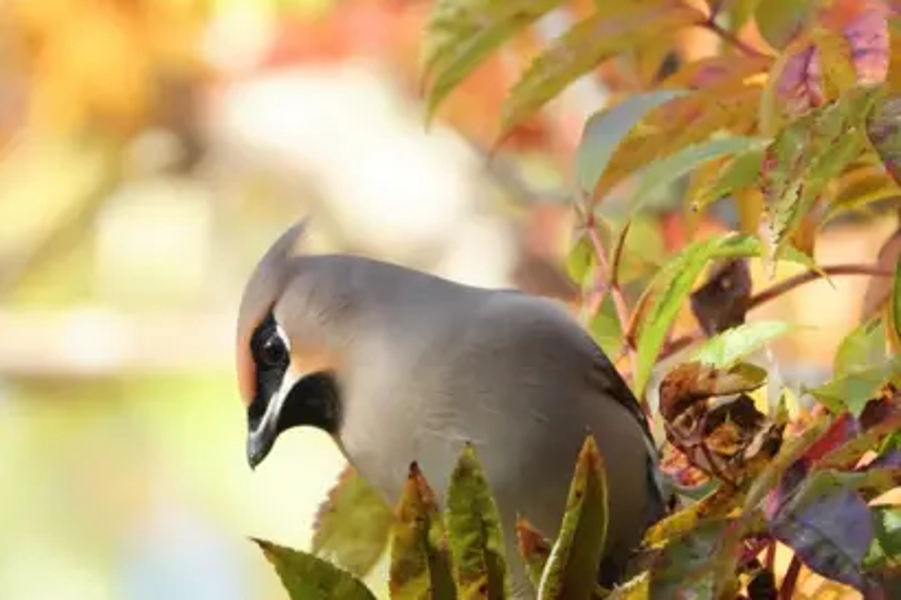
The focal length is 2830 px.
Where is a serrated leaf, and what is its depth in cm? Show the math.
Position in the image: (592, 51)
Endpoints: (502, 113), (682, 1)
Apparent size = √((682 − 502)² + (113 − 1)²) = 212 px
Actual size ≈ 3.9 cm
Depth = focal length × actual size / apparent size = 2830 × 3.9 / 212 = 52.1 cm
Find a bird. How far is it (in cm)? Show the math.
Position in the image: (442, 390)
Endpoints: (240, 302), (662, 491)
Apparent size = √((662 − 240)² + (491 − 302)²) = 462 px
Actual size ≈ 8.7 cm
Depth = focal length × actual size / apparent size = 2830 × 8.7 / 462 = 53.3 cm
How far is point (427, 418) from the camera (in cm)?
52.1
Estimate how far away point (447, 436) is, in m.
0.52
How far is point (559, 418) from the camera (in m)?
0.52
